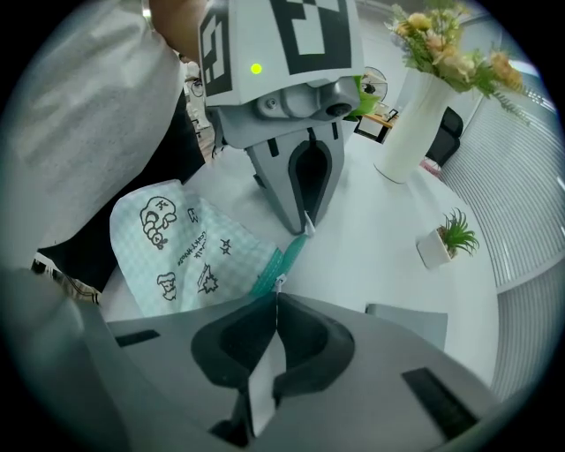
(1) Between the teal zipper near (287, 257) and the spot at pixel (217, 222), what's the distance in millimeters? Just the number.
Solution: 78
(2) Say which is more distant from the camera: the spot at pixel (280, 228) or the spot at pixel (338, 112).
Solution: spot at pixel (280, 228)
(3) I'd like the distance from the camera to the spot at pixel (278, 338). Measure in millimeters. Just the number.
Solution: 107
